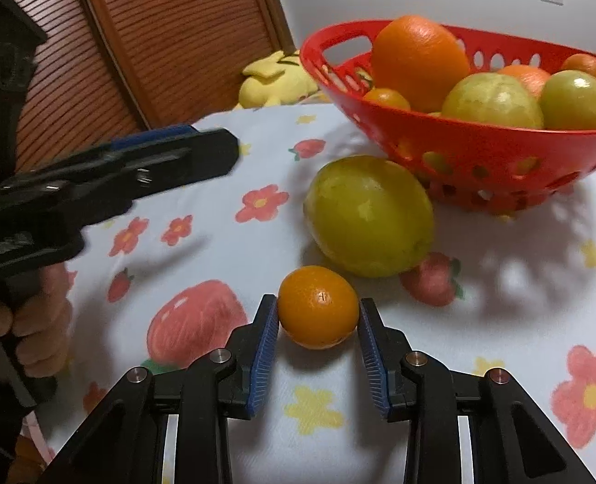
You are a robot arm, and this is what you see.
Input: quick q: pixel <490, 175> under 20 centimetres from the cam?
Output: Yes
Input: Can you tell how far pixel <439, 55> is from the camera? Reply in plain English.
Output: Roughly 14.1 centimetres.
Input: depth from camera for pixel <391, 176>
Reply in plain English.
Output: It's about 11.4 centimetres away.
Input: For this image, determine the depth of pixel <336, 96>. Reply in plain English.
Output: About 11.7 centimetres.
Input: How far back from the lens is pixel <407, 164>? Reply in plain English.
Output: 13.0 centimetres from the camera.
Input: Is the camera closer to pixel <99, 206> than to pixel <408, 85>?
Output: Yes
